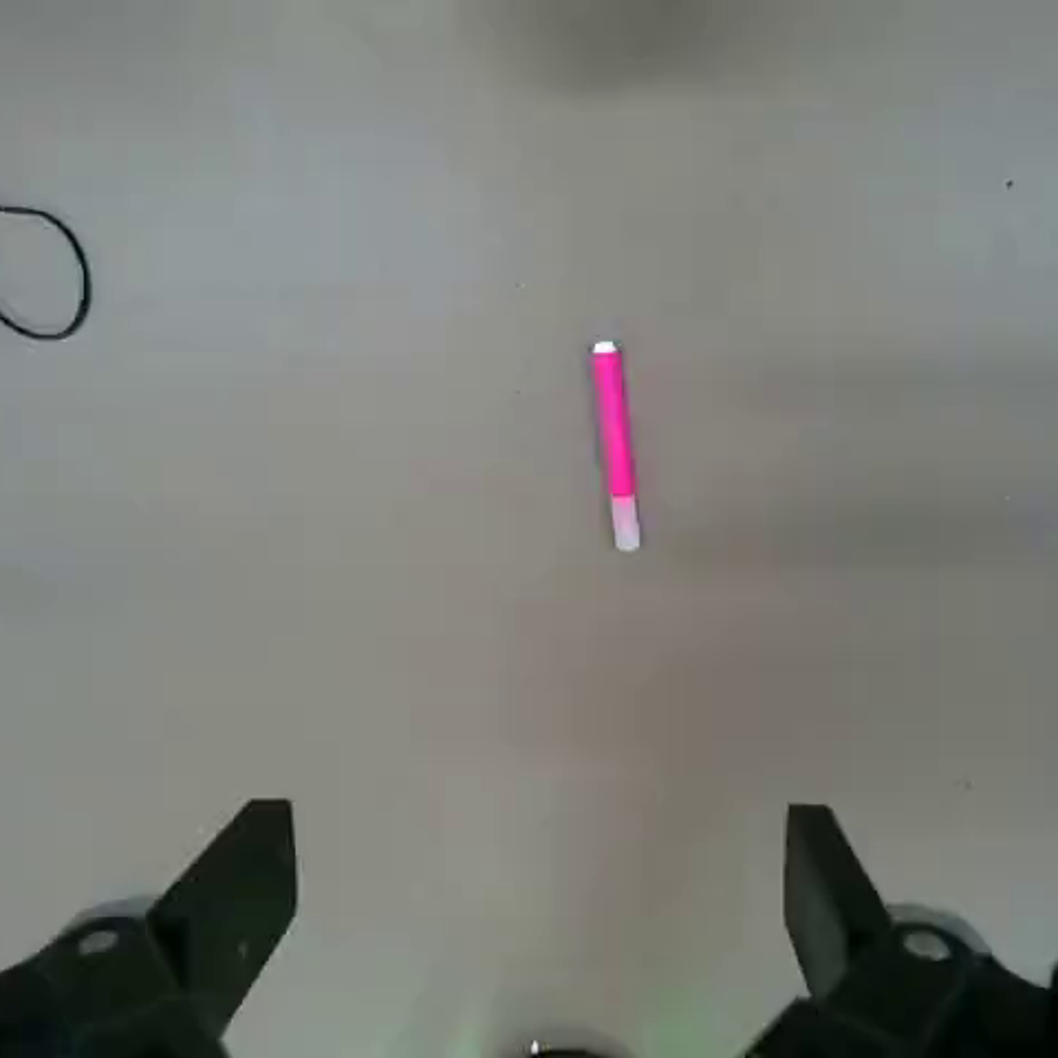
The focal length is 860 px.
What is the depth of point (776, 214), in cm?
51.0
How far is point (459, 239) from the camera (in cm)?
51.5
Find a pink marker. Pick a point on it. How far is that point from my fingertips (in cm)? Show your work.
Where the fingertips would meet: at (545, 818), depth ~ 15.6 cm
Pink marker: at (609, 369), depth ~ 52.5 cm
Ahead = object depth - fingertip depth = 52.5 - 15.6 = 36.9 cm
Right of the fingertips ~ 2.0 cm
Down from the fingertips ~ -15.6 cm
Distance = sqrt(ahead**2 + right**2 + down**2) = sqrt(36.9**2 + 2.0**2 + (-15.6)**2) = 40.1 cm
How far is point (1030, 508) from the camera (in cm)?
55.8
